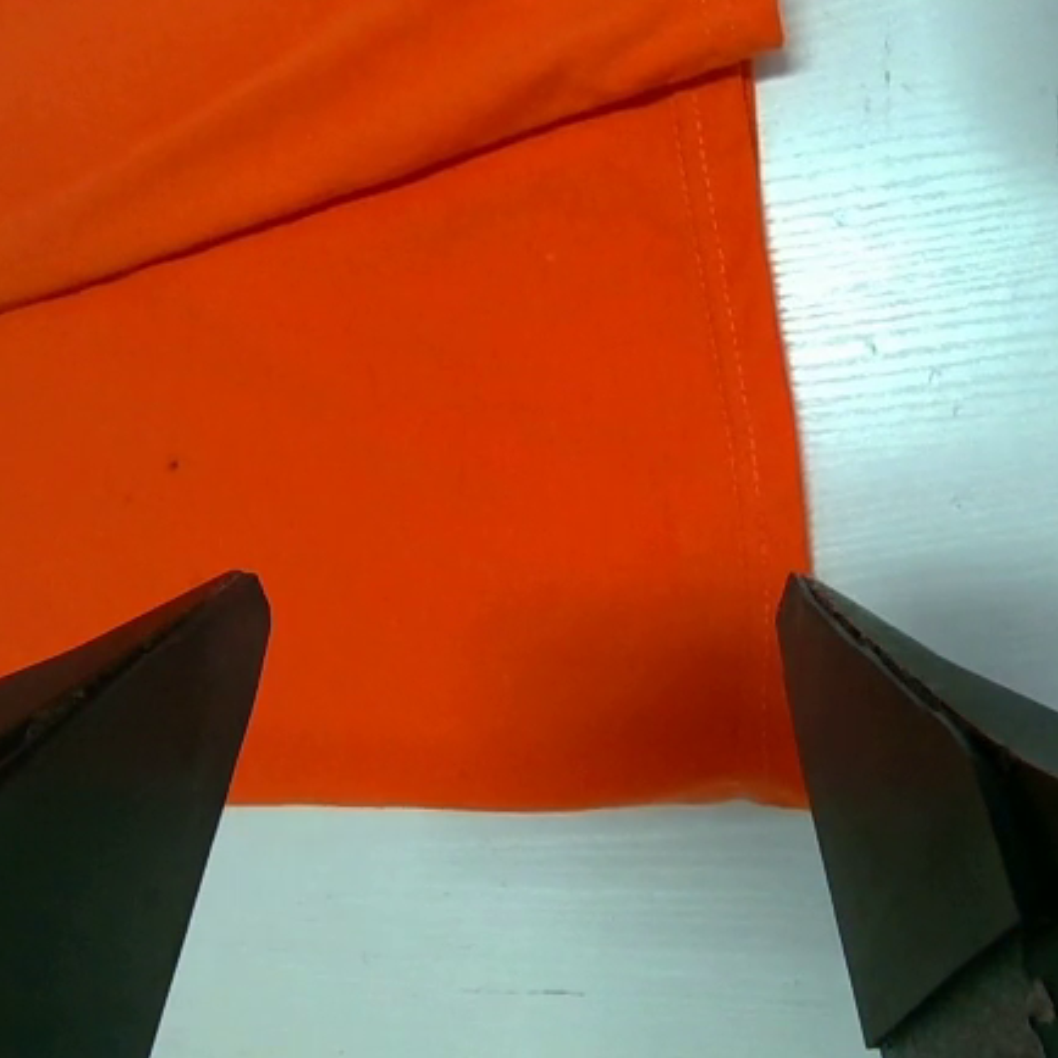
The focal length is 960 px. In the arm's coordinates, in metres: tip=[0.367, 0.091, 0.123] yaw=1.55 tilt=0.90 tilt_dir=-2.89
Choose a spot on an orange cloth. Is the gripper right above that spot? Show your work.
Orange cloth: at (303, 242)
Where the gripper would land: (669, 546)
Error right in the picture ~ -0.109 m
Error up in the picture ~ 0.086 m
Picture right, in the arm's axes = (cos(yaw), sin(yaw)) = (cos(1.55), sin(1.55)) = (0.021, 1.000)
Picture up, in the arm's axes = (-sin(yaw), cos(yaw)) = (-1.000, 0.021)
Move = error right * picture right + error up * picture up = -0.109 * (0.021, 1.000) + 0.086 * (-1.000, 0.021) = (-0.088, -0.107) m
Goal = tip + move = (0.367, 0.091) + (-0.088, -0.107) = (0.279, -0.016) m
Length of the move = sqrt((-0.088)**2 + (-0.107)**2) = 0.139 m
Lined up (within 0.02 m)? 0.139 >= 0.02, so no
